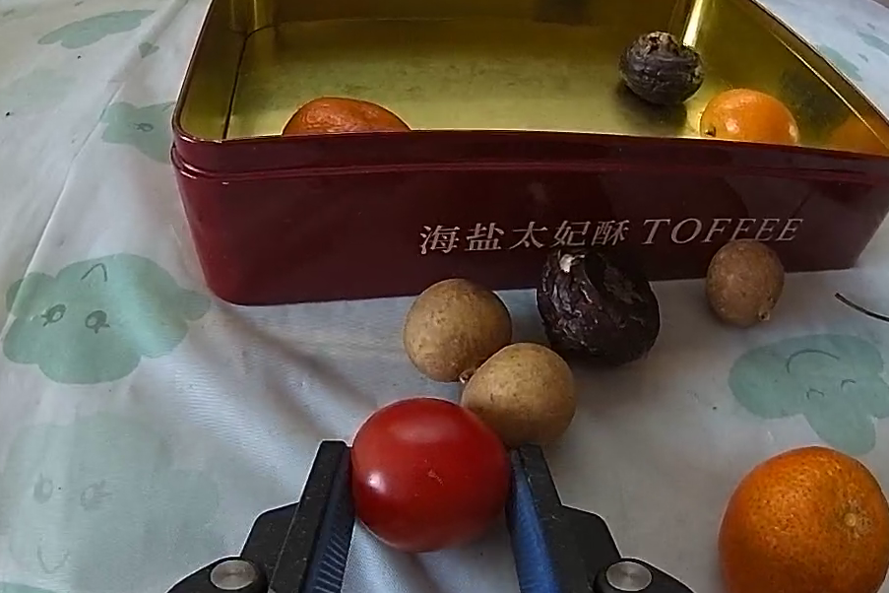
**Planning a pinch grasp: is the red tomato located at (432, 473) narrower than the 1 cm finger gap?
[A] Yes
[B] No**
[B] No

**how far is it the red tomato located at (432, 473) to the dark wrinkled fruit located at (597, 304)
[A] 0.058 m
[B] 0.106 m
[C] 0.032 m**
[A] 0.058 m

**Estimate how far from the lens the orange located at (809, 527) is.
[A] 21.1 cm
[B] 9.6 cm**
[B] 9.6 cm

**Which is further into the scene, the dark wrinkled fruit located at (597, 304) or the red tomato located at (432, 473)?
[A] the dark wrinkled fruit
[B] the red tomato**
[A] the dark wrinkled fruit

